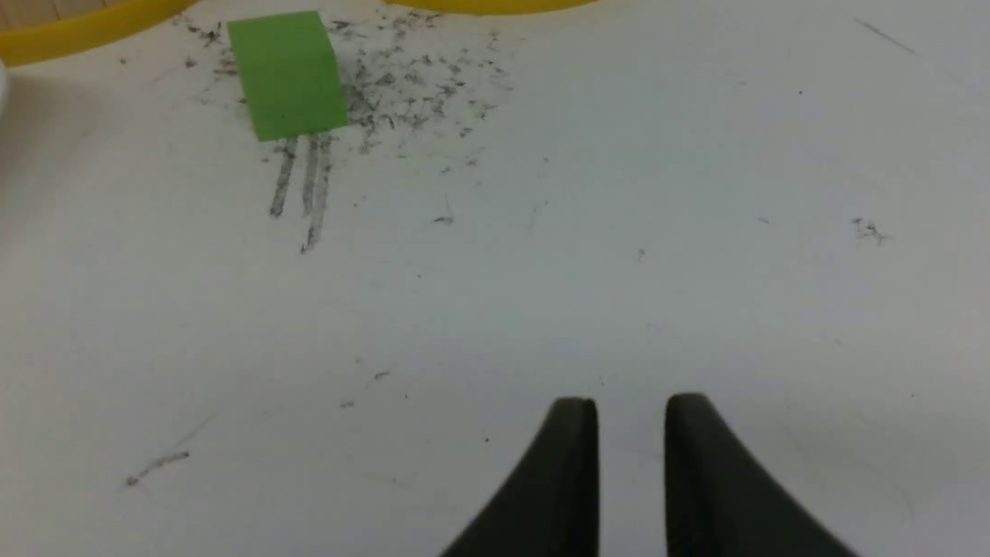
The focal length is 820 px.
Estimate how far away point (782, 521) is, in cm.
8.1
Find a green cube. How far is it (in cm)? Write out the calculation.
Pixel: (286, 59)
Opposite edges: (274, 15), (304, 133)
Size in the image = √((304 − 274)² + (133 − 15)²) = 122 px
Real size ≈ 4.6 cm
Distance = focal length × real size ÷ size in the image = 820 × 4.6 ÷ 122 = 30.9 cm
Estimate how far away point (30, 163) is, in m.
0.307
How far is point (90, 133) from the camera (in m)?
0.321
